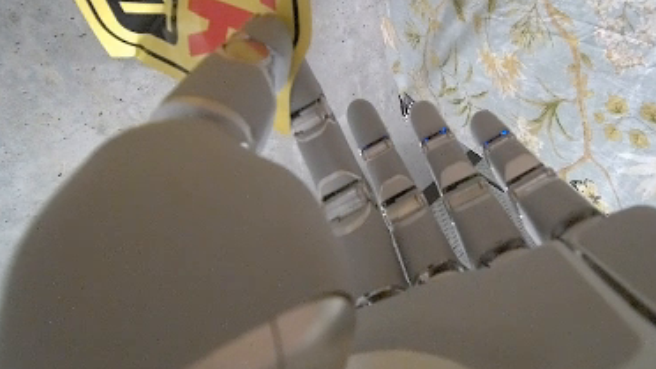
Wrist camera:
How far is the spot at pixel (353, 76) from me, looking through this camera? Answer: 117.9 cm
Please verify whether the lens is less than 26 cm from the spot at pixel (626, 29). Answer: nope
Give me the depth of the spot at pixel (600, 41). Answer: 47.4 cm
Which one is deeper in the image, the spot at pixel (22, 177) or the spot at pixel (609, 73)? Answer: the spot at pixel (22, 177)
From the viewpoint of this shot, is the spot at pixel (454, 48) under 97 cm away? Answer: yep
